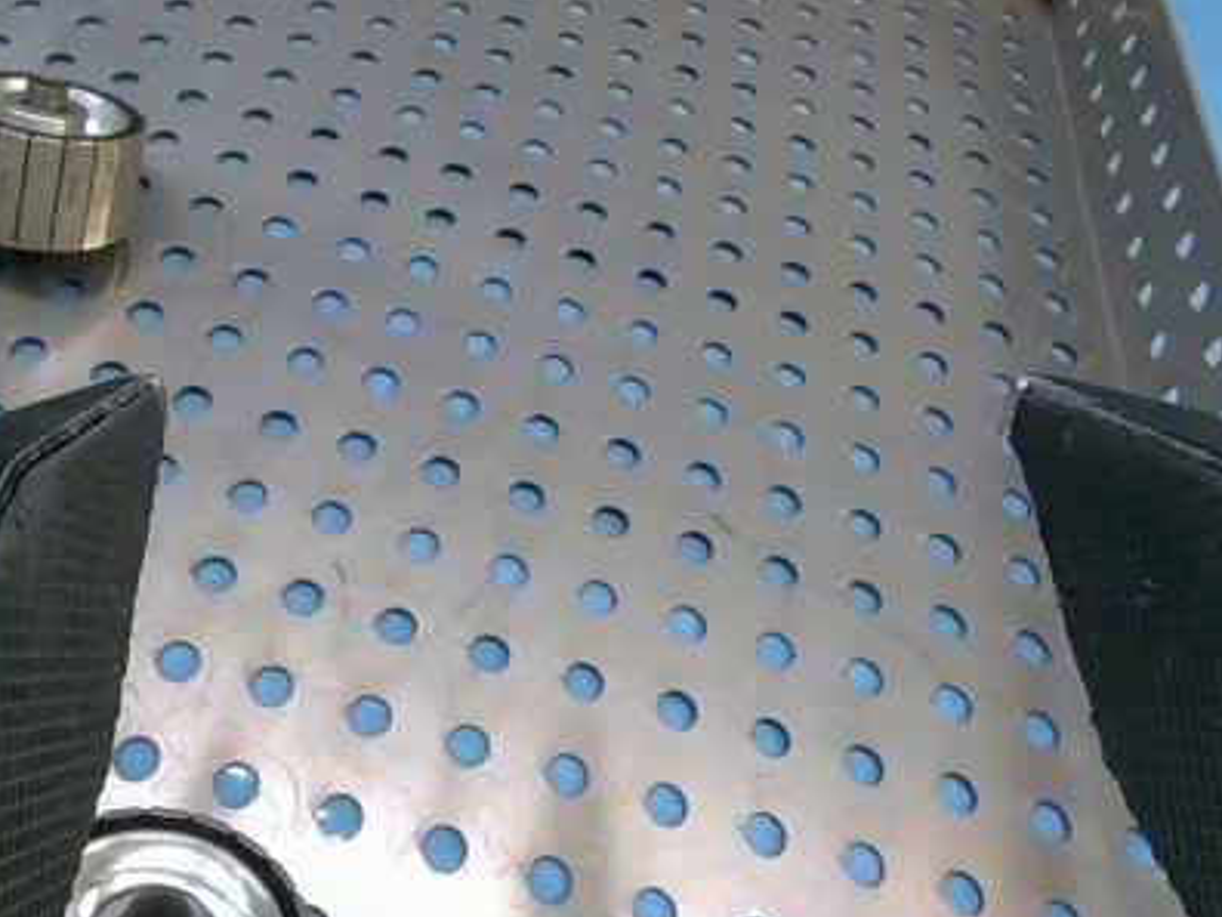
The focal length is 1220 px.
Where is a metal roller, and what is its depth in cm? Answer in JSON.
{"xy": [38, 155], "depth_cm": 21.3}
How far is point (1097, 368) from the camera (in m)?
0.252
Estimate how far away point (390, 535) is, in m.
0.200
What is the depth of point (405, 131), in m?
0.266
